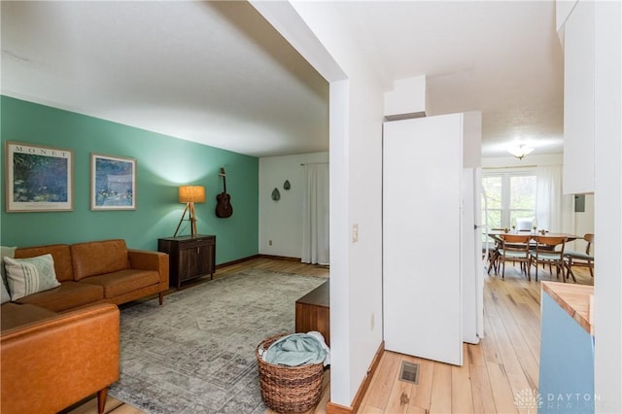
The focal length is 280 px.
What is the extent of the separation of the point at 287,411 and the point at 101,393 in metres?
1.12

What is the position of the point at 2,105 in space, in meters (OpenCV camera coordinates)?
(-3.07, -1.01, 2.79)

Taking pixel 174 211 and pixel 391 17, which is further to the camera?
pixel 174 211

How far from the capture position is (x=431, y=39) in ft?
6.07

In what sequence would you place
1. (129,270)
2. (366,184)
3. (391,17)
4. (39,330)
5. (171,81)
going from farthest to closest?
(129,270) → (171,81) → (366,184) → (391,17) → (39,330)

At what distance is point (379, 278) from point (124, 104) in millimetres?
3219

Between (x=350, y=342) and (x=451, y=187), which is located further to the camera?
(x=451, y=187)

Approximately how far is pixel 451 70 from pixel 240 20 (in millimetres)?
1691

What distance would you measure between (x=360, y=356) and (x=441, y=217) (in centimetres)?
120

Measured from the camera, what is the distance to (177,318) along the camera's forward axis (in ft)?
10.1

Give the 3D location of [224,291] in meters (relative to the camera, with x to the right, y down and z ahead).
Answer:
(-1.25, 1.22, 4.07)

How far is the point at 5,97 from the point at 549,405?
15.6 ft

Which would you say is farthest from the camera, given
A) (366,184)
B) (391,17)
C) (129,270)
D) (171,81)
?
(129,270)

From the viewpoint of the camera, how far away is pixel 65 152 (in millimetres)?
3250

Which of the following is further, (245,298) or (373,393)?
(245,298)

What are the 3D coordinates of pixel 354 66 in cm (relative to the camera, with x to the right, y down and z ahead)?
(27, -86, 173)

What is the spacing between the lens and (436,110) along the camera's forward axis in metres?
3.31

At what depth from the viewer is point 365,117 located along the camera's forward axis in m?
1.97

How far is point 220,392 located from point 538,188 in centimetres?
726

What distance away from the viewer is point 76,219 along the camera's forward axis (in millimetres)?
3361

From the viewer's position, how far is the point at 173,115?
3.44 metres

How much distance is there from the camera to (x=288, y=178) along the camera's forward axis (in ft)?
20.5

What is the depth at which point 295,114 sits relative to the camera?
3.41 m
